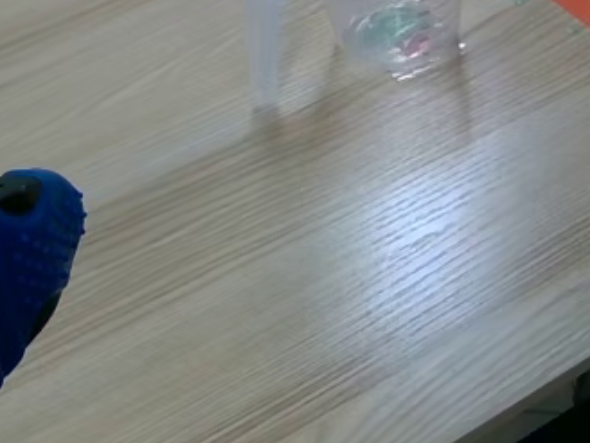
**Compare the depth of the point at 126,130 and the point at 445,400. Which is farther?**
I'd go with the point at 126,130.

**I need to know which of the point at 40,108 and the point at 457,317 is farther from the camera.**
The point at 40,108 is further.

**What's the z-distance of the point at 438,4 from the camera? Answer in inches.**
The depth is 14.6 inches.

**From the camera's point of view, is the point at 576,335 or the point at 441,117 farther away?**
the point at 441,117

